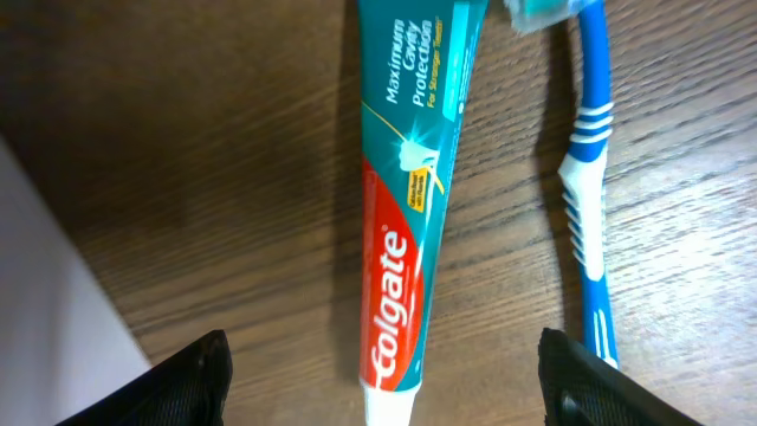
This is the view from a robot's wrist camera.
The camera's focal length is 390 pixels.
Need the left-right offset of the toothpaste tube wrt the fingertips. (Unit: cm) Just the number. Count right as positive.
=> +1.1
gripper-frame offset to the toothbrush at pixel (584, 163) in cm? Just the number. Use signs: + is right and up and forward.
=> [+5.7, +4.0, +2.8]
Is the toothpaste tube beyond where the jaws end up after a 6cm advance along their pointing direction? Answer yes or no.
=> no
